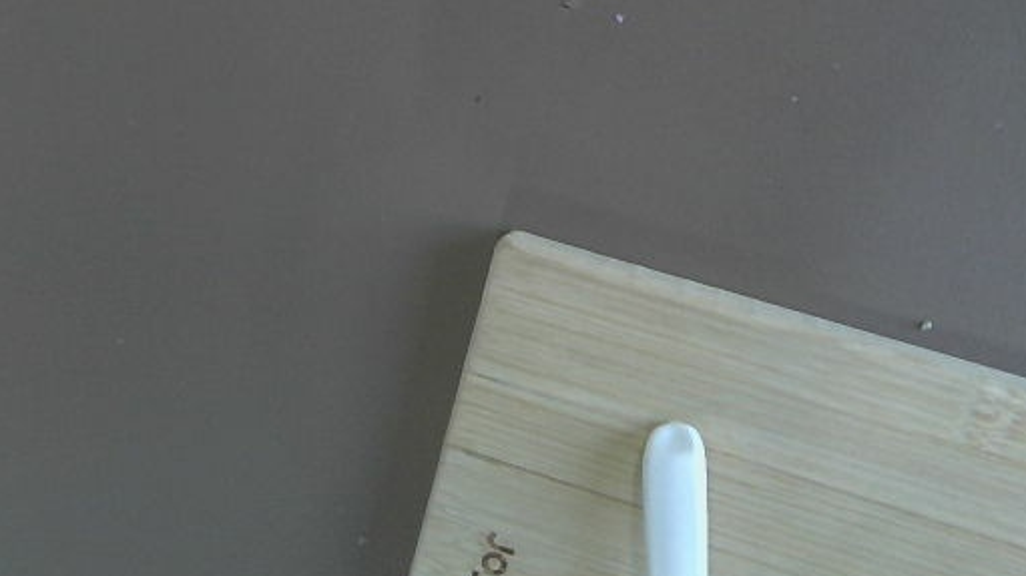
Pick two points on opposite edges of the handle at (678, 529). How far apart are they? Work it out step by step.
Actual size ≈ 1.6 cm
Opposite edges: (646, 530), (706, 529)
Apparent size = √((706 − 646)² + (530 − 529)²) = 60 px
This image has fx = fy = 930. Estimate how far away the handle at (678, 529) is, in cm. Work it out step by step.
Depth = focal length × actual size ÷ apparent size = 930 × 1.6 ÷ 60 = 24.8 cm
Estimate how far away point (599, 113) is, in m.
0.275
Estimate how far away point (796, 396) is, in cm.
25.6
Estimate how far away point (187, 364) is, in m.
0.300
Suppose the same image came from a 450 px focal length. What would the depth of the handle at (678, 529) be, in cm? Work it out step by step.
Depth = focal length × actual size ÷ apparent size = 450 × 1.6 ÷ 60 = 12.0 cm
